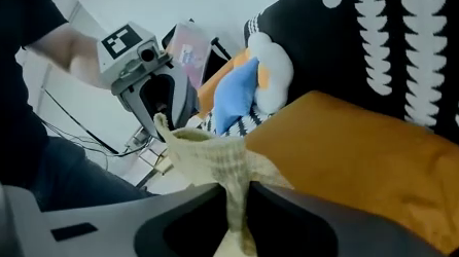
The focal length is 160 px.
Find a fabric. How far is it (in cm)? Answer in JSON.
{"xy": [236, 90], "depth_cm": 60.4}
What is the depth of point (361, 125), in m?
0.18
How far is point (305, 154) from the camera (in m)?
0.21
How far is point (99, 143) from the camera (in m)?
1.96
